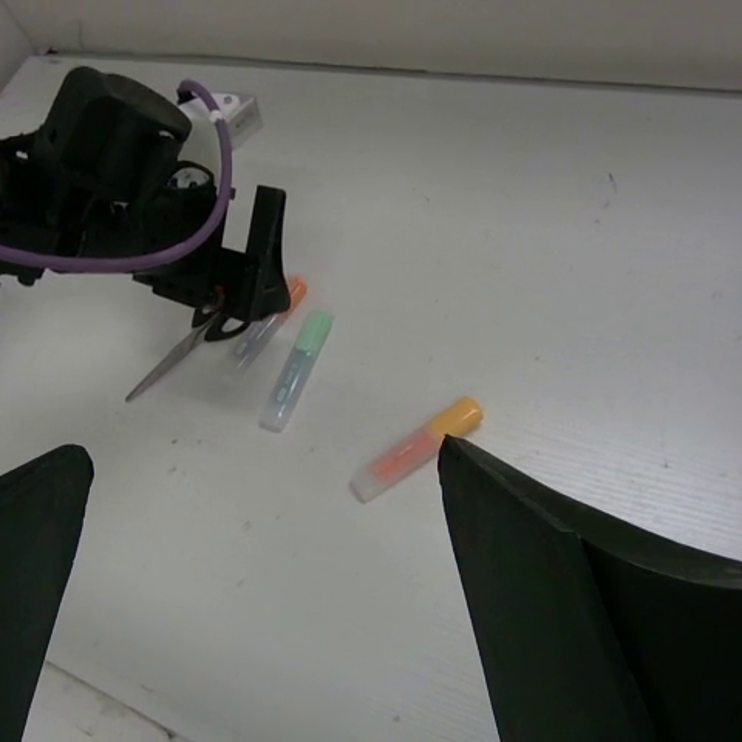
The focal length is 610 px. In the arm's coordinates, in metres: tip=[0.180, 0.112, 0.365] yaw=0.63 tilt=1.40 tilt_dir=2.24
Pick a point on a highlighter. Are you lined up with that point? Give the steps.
Highlighter: pixel (382, 472)
Going straight down, the gripper lands at: (395, 634)
Error right in the image: about 0.001 m
Error up in the image: about 0.120 m
Image right, in the arm's axes = (cos(yaw), sin(yaw)) = (cos(0.63), sin(0.63)) = (0.808, 0.589)
Image up, in the arm's axes = (-sin(yaw), cos(yaw)) = (-0.589, 0.808)
Move = error right * image right + error up * image up = 0.001 * (0.808, 0.589) + 0.120 * (-0.589, 0.808) = (-0.070, 0.098) m
Target = tip + move = (0.180, 0.112) + (-0.070, 0.098) = (0.110, 0.210) m
Distance to move = sqrt((-0.070)^2 + 0.098^2) = 0.120 m
Lined up (within 0.02 m)? 0.120 >= 0.02, so no
